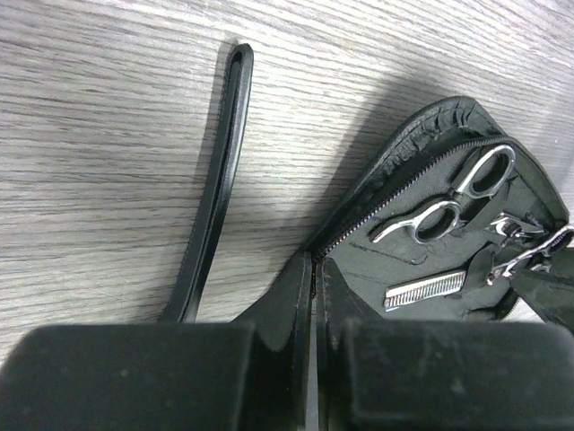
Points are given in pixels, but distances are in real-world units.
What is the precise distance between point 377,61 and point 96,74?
0.084 m

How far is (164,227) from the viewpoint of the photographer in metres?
0.118

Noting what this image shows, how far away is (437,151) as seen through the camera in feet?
0.491

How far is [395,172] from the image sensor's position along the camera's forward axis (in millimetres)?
149

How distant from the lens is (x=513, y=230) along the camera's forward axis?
20.9 cm

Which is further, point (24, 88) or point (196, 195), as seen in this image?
point (196, 195)

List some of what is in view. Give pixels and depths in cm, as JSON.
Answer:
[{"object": "thin black hair clip", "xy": [221, 180], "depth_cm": 11.6}]

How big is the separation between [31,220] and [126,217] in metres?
0.021

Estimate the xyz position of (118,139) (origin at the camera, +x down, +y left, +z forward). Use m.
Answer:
(-0.019, 0.042, 0.100)

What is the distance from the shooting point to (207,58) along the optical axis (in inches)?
3.96

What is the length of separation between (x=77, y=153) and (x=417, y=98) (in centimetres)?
11.5

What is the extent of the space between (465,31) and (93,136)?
13.2 centimetres

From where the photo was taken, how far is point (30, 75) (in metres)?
0.085

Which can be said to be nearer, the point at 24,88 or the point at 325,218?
the point at 24,88

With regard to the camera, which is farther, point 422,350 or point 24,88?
point 24,88

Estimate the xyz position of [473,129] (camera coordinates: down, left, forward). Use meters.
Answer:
(-0.036, -0.078, 0.157)

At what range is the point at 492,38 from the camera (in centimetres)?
14.9

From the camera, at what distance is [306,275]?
11.9cm
